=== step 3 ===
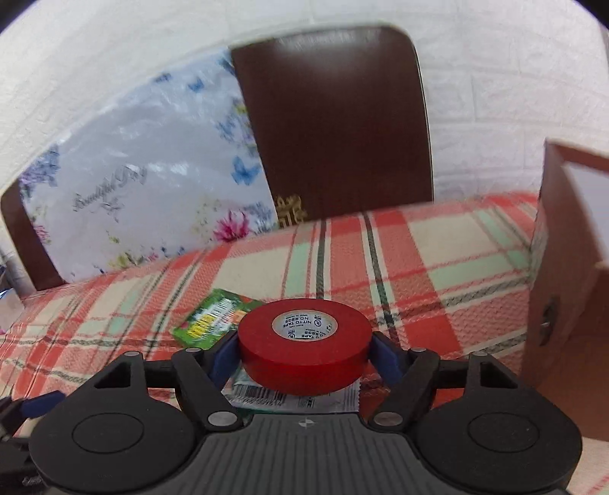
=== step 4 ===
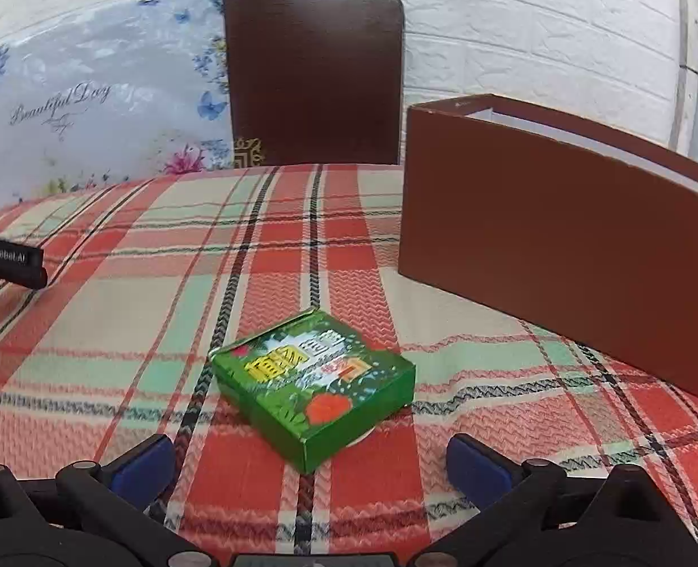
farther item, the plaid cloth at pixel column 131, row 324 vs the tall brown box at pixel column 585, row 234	the plaid cloth
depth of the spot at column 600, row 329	0.20 metres
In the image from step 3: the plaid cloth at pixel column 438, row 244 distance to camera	0.24 metres
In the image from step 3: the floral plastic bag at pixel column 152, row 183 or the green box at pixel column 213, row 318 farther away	the floral plastic bag
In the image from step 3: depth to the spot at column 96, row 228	0.35 metres
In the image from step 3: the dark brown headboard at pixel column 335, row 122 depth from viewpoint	0.29 metres
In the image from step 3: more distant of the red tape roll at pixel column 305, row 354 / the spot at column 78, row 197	the spot at column 78, row 197
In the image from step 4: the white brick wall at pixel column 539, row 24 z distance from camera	0.44 metres
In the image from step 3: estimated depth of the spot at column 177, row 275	0.30 metres
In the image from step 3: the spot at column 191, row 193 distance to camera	0.33 metres
